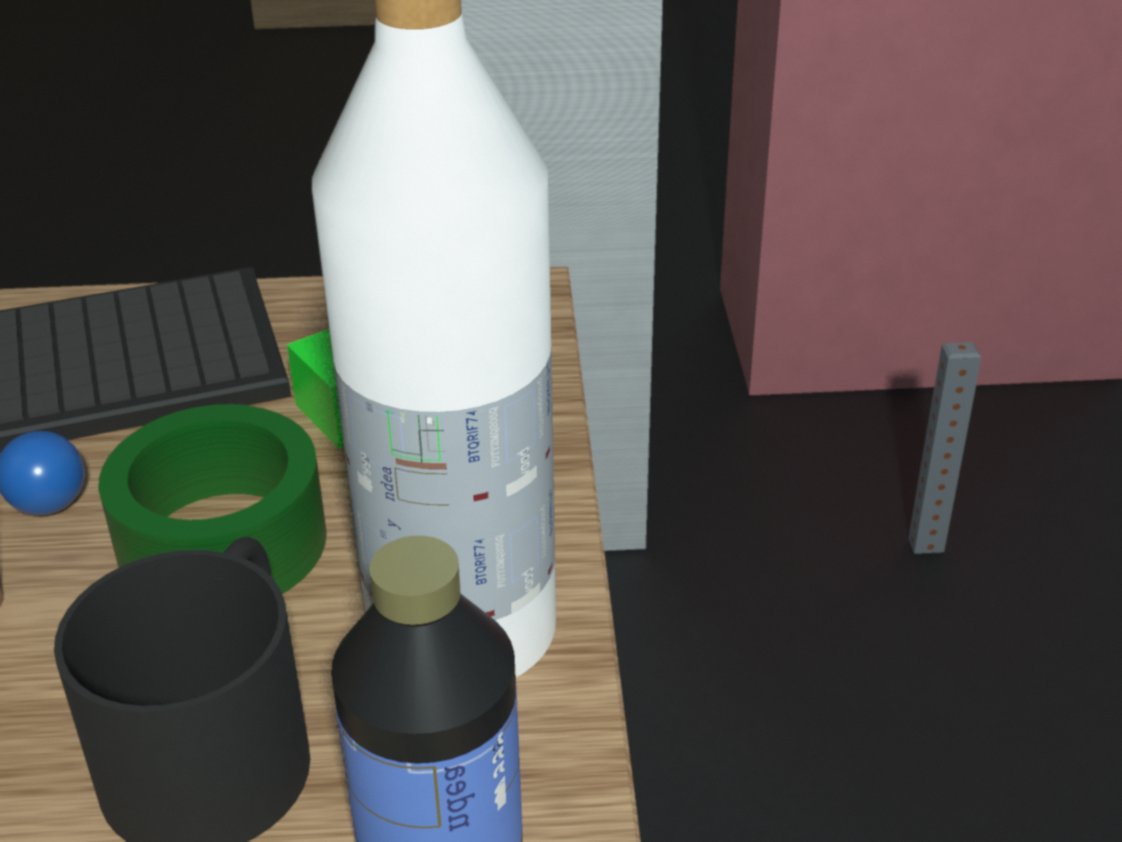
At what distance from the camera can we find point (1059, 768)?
1748 millimetres

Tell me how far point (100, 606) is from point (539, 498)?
18.3 centimetres

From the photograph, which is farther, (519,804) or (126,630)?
(126,630)

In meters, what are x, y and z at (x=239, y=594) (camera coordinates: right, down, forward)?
(-0.133, 0.072, 0.618)

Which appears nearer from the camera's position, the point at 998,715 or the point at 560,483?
the point at 560,483

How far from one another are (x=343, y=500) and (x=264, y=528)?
8.7 centimetres

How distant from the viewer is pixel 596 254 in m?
1.773

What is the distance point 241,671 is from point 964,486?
1682 mm

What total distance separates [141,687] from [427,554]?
0.202m

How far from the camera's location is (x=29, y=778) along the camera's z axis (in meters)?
0.625

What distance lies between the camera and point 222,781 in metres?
0.572

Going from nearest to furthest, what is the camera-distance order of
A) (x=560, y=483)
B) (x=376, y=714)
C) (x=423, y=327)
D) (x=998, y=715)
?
(x=376, y=714) < (x=423, y=327) < (x=560, y=483) < (x=998, y=715)

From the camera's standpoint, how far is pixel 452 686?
50.4 cm

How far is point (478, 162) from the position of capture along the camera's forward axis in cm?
52.4

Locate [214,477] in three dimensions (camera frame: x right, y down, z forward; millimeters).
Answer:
(-178, 29, 765)

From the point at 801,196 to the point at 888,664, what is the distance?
68.2 centimetres

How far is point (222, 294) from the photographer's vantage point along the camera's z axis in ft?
2.946

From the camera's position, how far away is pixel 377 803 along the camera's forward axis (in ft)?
1.744

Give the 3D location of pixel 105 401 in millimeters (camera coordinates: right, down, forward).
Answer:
(-249, -10, 814)

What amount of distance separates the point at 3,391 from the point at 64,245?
204.8cm

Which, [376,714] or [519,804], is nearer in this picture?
[376,714]

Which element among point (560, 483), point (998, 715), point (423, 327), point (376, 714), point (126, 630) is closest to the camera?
point (376, 714)

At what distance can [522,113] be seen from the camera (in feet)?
5.441
